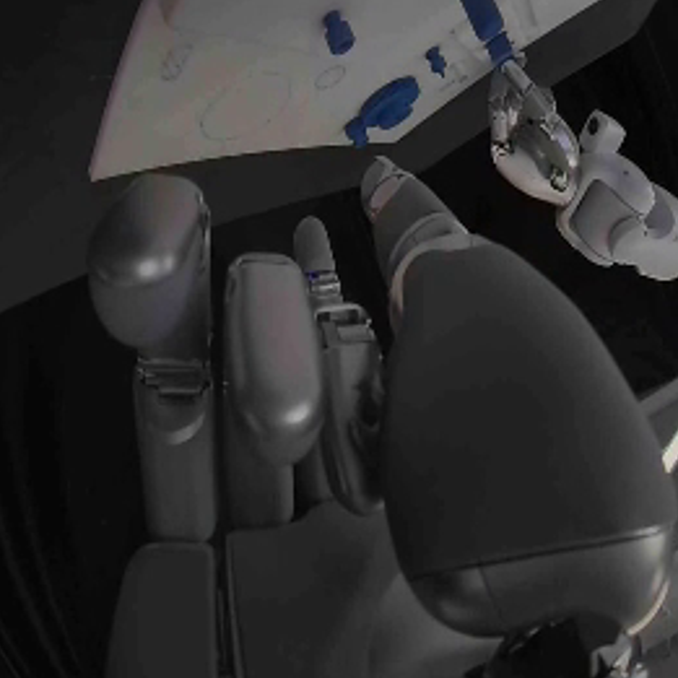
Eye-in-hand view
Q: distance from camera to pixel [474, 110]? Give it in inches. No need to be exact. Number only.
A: 19
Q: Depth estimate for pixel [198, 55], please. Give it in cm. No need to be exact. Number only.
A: 14
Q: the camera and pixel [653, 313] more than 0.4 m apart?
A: yes
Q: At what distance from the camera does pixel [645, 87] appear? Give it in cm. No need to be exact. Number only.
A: 86
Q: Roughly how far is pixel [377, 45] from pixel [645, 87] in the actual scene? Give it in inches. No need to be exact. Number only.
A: 59
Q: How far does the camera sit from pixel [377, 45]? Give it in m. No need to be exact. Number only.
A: 0.18
